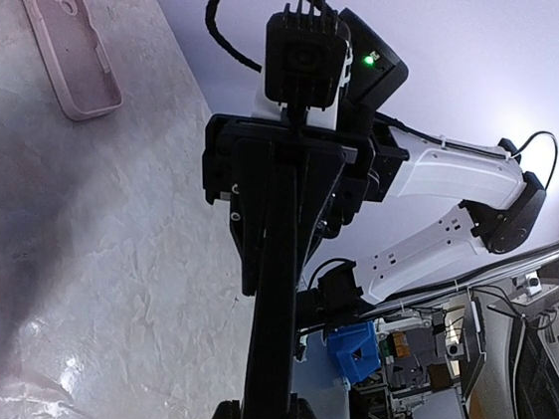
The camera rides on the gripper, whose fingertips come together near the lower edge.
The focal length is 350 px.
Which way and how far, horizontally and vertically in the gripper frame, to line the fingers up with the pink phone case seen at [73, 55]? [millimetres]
Left by 155mm, up by 121mm.

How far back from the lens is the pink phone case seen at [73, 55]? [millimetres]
About 240mm.

